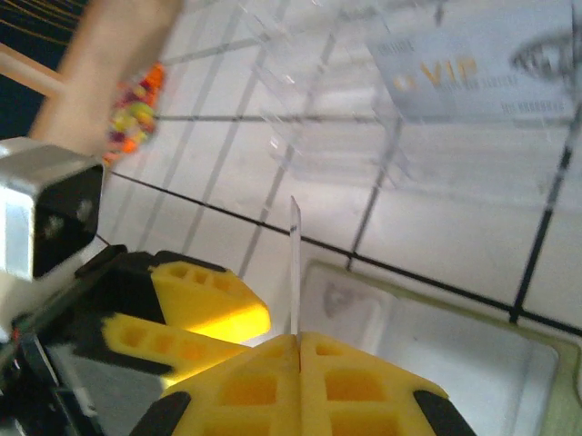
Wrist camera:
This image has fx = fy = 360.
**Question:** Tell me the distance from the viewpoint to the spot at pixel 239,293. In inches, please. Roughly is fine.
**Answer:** 7

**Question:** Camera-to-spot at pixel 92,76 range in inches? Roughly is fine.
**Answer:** 24

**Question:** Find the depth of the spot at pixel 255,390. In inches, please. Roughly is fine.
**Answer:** 3

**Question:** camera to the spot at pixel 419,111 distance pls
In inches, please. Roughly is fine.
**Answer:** 8

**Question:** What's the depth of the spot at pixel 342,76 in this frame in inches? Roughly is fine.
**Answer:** 12

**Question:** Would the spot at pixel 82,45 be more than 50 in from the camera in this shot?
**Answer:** no

